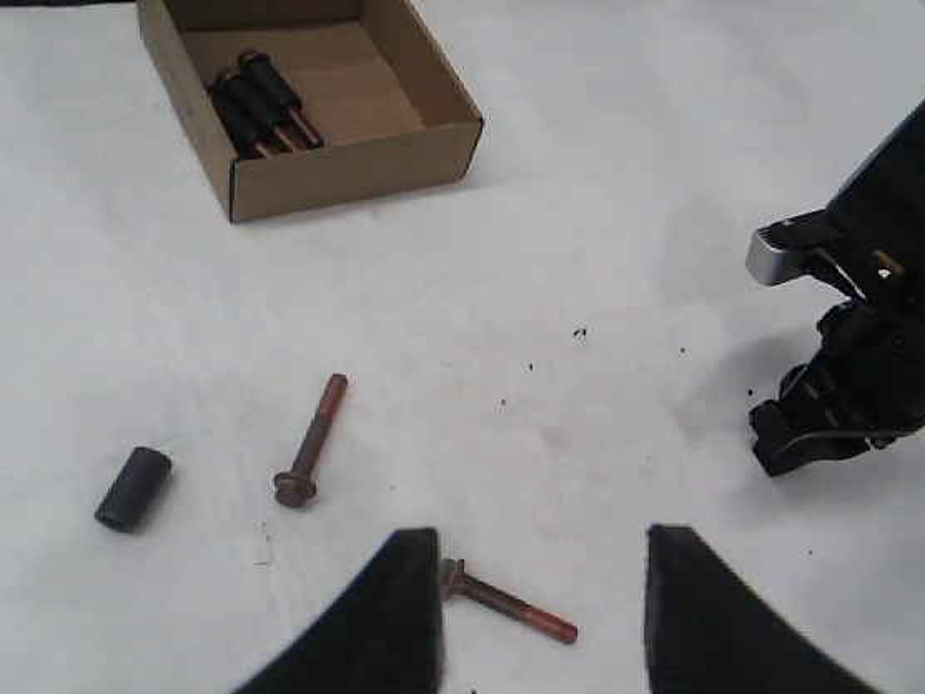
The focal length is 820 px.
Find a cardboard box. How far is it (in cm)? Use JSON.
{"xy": [390, 107], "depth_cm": 53.8}
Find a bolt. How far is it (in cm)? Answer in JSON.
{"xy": [456, 581], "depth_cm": 38.8}
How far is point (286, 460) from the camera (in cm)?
39.8
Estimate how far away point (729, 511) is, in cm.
46.8
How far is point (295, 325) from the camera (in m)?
0.437
